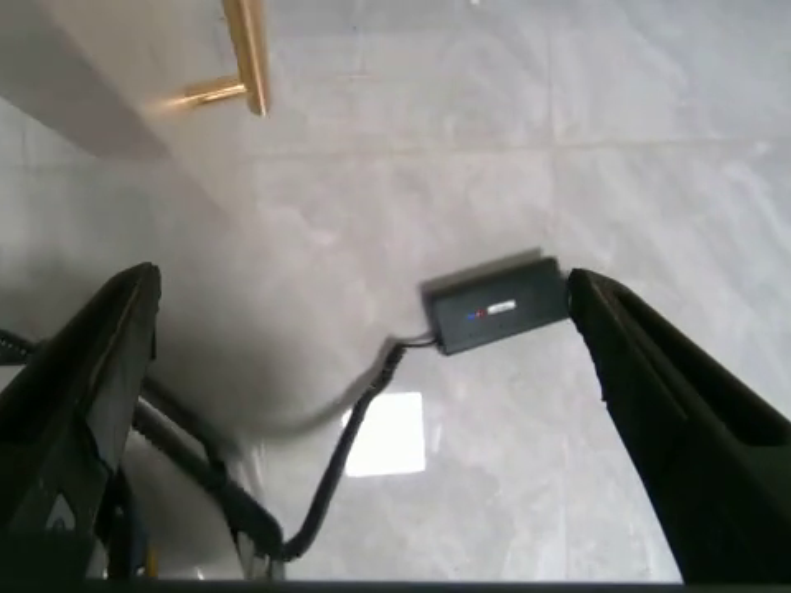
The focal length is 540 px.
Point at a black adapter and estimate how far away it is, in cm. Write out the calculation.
Position in the image: (485, 307)
Endpoints: (489, 272), (505, 336)
Apparent span = √((505 - 489)² + (336 - 272)²) = 66 px
True span ≈ 9.8 cm
Depth = focal length · true span / apparent span = 540 · 9.8 / 66 = 80.2 cm
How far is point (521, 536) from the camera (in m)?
0.856
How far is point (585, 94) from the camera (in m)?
0.838
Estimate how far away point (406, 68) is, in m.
0.819
